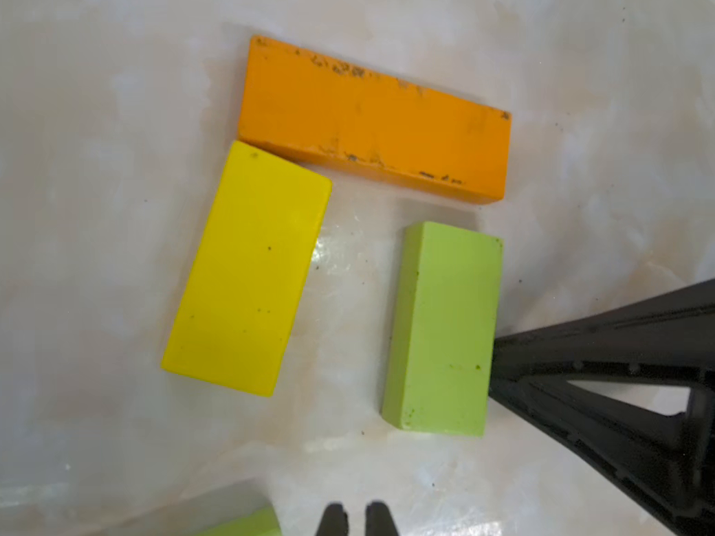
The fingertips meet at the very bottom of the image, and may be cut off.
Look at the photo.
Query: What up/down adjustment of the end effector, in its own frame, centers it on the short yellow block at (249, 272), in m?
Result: up 0.031 m
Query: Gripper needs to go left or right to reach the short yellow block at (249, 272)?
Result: left
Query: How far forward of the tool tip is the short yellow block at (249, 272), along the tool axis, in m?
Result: 0.049 m
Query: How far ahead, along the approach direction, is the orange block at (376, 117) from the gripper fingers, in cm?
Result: 8.1 cm
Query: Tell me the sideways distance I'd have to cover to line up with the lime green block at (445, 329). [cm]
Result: right 2.6 cm
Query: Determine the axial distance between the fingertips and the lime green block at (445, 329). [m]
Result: 0.056 m
